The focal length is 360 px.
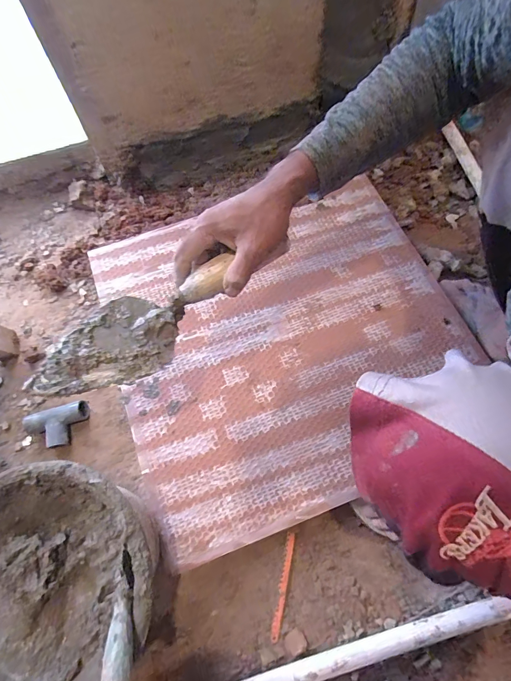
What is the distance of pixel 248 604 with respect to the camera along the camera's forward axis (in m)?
0.529

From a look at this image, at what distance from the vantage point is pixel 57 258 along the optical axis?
0.821m

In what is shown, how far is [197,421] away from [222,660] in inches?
12.83

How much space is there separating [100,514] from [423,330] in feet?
1.867

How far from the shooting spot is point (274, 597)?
53.1cm

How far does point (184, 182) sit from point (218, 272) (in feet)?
2.206

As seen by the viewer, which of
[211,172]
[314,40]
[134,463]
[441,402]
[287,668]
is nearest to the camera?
[441,402]

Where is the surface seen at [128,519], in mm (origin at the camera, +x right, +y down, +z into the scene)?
(-139, 195, 398)

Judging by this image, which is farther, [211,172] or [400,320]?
[211,172]

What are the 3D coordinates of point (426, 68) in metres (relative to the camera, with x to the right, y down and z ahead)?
(0.161, -0.255, 0.341)

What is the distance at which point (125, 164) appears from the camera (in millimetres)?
854

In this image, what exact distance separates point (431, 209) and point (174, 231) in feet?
1.866

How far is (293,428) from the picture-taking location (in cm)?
58.9

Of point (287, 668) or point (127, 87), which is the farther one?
point (127, 87)

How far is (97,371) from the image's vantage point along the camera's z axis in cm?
37.0

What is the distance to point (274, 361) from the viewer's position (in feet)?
2.083

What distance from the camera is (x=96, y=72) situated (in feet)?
2.257

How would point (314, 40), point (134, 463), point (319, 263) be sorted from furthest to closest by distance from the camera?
1. point (314, 40)
2. point (319, 263)
3. point (134, 463)

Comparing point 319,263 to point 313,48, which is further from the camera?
point 313,48

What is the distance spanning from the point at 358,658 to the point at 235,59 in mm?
1046

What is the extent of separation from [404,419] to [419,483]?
0.036 metres

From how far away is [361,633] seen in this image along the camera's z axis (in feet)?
1.659

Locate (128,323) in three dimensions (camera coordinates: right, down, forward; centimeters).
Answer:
(-13.6, -1.8, 39.2)
